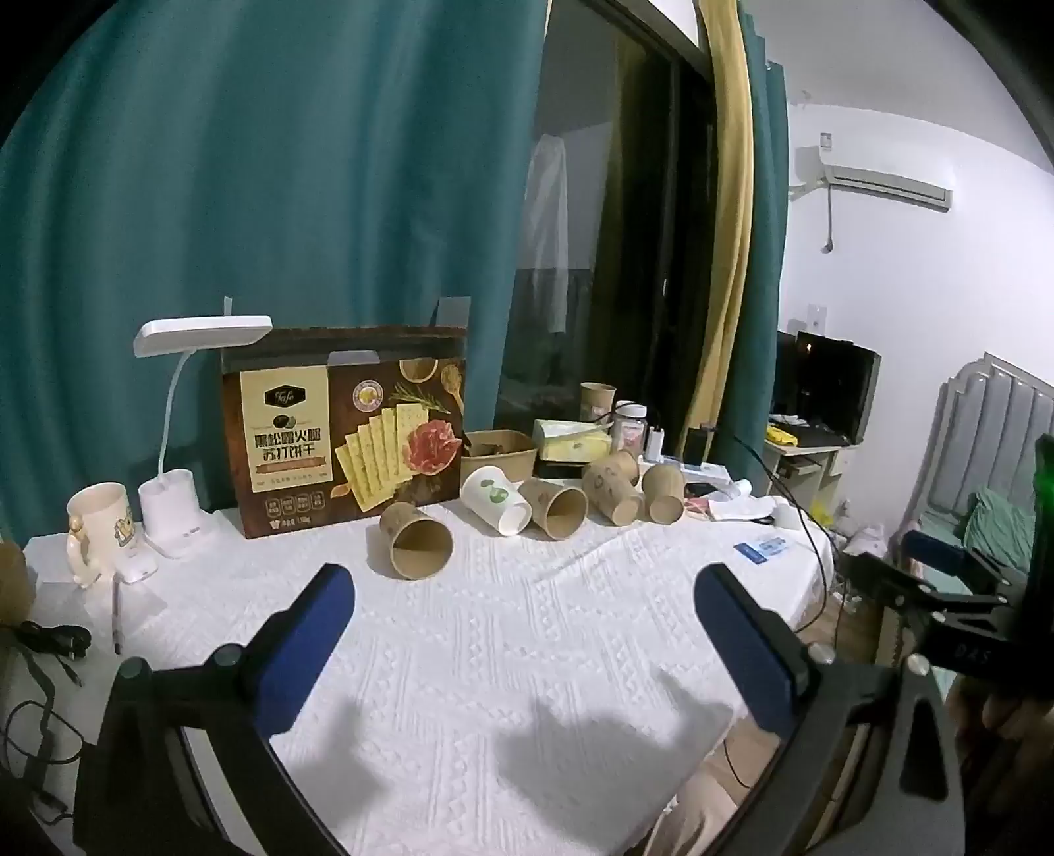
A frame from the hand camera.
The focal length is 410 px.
Q1. If the arm carries something sideways from the cup seen at 558,509 to the desk lamp seen at 177,527, which direction does it move across the picture, right or left?
A1. left

Q2. Which edge should a side-to-side scan start from, left or right, if the desk lamp seen at 177,527 is meant to come ahead of the cup seen at 558,509?
A2. left

